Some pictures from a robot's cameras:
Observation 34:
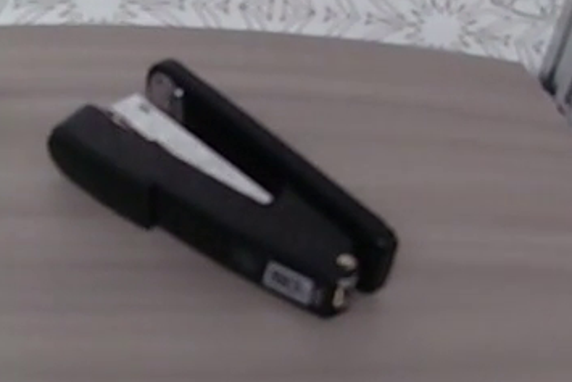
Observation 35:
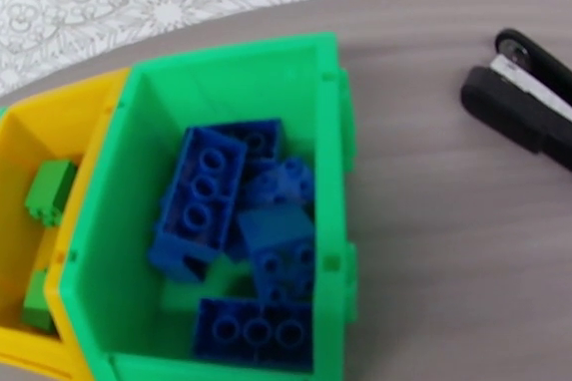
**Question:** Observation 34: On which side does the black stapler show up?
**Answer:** Left.

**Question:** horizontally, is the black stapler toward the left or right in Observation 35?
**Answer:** Right.

